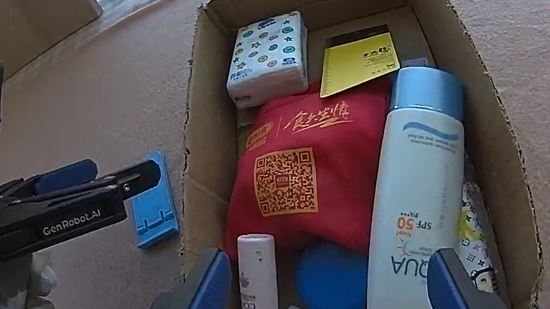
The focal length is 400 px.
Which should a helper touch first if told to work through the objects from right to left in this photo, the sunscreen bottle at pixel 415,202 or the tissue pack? the sunscreen bottle
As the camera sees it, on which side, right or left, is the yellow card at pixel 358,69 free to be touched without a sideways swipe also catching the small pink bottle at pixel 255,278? right
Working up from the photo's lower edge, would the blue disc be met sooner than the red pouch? yes
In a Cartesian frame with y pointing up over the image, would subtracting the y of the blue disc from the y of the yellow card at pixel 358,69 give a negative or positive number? positive
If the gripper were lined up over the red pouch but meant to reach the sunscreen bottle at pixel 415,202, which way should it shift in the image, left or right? right
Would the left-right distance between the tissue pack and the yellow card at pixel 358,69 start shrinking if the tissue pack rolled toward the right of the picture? yes
